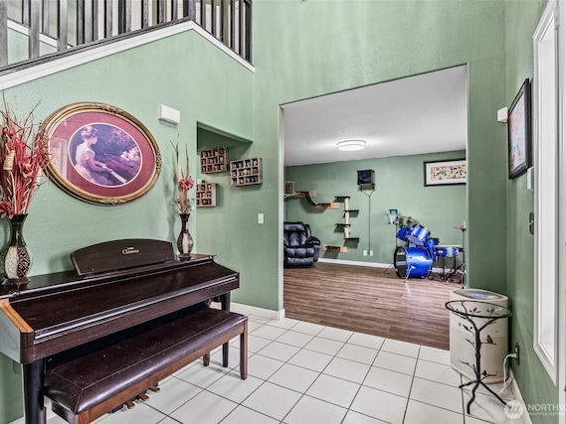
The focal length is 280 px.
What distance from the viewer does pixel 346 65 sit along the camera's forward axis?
2.91m

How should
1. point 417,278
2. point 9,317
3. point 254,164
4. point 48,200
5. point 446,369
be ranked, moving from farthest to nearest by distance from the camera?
point 417,278, point 254,164, point 446,369, point 48,200, point 9,317

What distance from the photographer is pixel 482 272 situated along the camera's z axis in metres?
2.32

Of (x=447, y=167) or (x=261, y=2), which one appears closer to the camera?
(x=261, y=2)

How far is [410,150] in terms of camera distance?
5.73 m

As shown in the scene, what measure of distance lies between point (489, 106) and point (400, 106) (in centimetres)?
124

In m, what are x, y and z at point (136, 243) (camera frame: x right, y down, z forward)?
(-1.01, 0.22, 1.92)

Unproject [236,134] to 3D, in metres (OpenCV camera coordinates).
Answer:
(-0.53, -0.88, 3.18)

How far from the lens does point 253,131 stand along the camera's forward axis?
11.2 feet

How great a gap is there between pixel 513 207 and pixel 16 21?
4429 millimetres

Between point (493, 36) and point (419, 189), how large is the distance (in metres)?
3.99

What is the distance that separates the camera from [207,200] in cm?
372

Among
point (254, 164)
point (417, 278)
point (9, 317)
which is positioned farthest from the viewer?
point (417, 278)

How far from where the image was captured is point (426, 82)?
110 inches

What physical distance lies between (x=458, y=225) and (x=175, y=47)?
5.66m

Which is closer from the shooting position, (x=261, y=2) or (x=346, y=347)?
(x=346, y=347)

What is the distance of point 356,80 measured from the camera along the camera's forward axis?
9.43 feet

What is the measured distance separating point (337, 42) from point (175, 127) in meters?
1.90

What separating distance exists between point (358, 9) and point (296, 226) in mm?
4388

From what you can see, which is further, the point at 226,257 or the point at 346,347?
the point at 226,257

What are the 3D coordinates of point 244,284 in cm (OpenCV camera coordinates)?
(-48, 90, 348)

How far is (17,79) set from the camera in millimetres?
1524

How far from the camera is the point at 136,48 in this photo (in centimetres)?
214
